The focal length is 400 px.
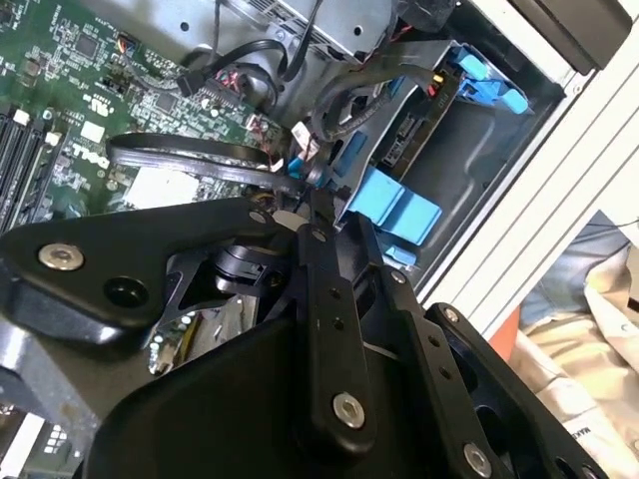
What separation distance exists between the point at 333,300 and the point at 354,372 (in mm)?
20

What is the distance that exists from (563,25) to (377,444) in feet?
0.685

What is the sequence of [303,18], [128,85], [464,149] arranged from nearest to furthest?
[303,18], [464,149], [128,85]

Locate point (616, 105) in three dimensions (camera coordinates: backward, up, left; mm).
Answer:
(-410, 140, -313)

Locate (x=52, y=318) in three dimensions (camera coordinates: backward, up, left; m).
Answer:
(-0.063, -0.013, 0.043)

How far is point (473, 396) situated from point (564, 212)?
1.453 ft

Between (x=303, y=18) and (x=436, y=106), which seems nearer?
(x=436, y=106)

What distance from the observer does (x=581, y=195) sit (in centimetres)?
45.3

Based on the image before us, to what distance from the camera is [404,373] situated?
0.280 ft

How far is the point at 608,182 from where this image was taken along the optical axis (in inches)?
17.92

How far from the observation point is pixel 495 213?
0.434m

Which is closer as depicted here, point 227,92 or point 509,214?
point 227,92

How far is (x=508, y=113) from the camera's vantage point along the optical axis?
24.0cm

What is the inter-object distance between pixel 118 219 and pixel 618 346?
83.4 centimetres

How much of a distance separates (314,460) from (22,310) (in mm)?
52

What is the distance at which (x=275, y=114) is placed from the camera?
327 millimetres

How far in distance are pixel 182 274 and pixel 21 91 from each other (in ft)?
0.889

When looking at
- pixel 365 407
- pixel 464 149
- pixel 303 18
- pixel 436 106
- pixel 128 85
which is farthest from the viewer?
pixel 128 85

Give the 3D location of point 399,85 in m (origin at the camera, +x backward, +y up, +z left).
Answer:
(-0.220, 0.086, -0.046)

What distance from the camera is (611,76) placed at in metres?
0.394

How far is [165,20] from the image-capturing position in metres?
0.283

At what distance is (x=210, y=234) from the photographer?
0.094 meters

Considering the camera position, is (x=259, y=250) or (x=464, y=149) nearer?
(x=259, y=250)
